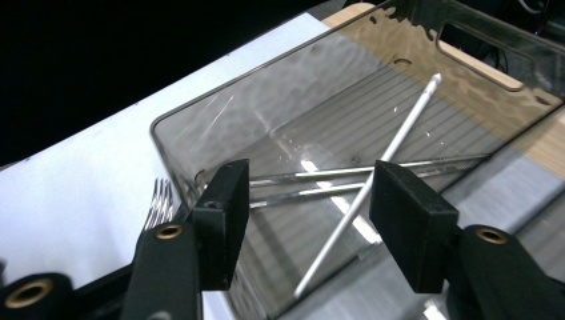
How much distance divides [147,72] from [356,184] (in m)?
0.302

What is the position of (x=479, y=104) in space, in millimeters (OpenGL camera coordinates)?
(175, 49, -256)

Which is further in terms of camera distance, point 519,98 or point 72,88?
point 72,88

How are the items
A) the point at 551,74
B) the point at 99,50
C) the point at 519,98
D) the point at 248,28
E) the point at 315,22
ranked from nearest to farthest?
1. the point at 551,74
2. the point at 519,98
3. the point at 99,50
4. the point at 315,22
5. the point at 248,28

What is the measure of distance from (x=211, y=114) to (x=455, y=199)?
0.198m

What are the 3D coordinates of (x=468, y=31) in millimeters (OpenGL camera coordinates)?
(154, 107, -238)

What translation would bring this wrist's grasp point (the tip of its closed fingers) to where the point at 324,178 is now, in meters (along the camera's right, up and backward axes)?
(0.027, -0.009, -0.134)

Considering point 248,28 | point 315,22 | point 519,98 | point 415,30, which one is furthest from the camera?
point 248,28

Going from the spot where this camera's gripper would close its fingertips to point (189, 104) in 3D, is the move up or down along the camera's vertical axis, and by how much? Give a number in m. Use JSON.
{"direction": "up", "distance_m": 0.047}

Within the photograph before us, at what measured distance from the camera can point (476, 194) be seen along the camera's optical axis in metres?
0.221

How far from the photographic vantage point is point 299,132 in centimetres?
27.8

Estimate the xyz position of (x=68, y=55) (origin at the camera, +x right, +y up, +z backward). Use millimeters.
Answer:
(-235, 115, -315)

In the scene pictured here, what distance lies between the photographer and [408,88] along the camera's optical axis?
0.288 meters

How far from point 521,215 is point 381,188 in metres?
0.181

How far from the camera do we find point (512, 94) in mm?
232

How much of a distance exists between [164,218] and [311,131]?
15.3 centimetres

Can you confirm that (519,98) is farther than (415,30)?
No

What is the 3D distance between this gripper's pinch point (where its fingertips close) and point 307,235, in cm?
12.1

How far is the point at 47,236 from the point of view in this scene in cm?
25.8

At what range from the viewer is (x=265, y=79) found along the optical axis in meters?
0.235

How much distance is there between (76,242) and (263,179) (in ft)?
0.565

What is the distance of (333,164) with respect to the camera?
0.253 m

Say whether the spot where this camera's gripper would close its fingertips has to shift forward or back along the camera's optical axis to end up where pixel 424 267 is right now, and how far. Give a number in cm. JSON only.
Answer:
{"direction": "back", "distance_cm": 4.0}

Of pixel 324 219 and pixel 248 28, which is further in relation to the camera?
pixel 248 28

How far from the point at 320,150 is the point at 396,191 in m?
0.179

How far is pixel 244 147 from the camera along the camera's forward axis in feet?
0.904

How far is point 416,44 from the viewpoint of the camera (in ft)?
0.953
